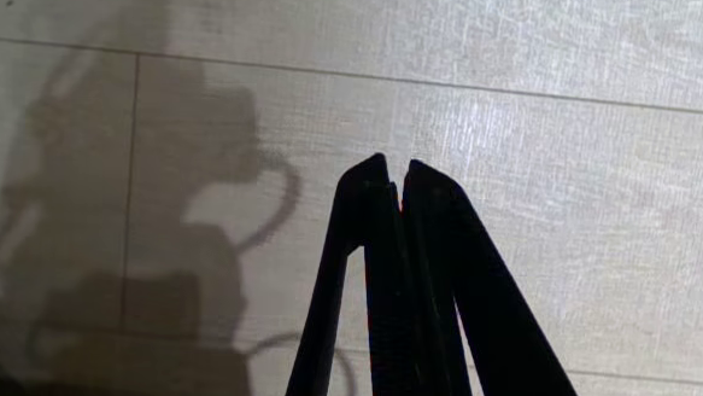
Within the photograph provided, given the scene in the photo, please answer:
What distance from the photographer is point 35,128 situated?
0.539 m

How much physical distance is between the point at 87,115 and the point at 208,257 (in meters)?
0.130

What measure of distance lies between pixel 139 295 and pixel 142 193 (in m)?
0.074

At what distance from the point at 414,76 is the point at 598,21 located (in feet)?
0.431

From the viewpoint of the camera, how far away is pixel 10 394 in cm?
56.5

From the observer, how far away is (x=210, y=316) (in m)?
0.561

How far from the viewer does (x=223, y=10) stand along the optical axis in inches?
20.85

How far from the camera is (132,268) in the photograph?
555 millimetres

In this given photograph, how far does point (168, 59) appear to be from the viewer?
1.751 ft

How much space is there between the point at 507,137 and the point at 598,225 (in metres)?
0.092

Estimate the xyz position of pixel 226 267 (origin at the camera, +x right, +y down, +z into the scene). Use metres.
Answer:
(-0.090, 0.050, 0.556)

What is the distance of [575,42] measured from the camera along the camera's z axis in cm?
53.8

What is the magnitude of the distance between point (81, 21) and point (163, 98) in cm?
7.5

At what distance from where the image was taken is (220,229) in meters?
0.552

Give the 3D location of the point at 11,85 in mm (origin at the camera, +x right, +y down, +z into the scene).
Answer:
(-235, -78, 534)

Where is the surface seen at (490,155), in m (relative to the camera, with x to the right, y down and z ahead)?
(0.096, -0.030, 0.547)

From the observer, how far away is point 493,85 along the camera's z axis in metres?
0.541

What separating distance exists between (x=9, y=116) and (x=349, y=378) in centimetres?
30.2
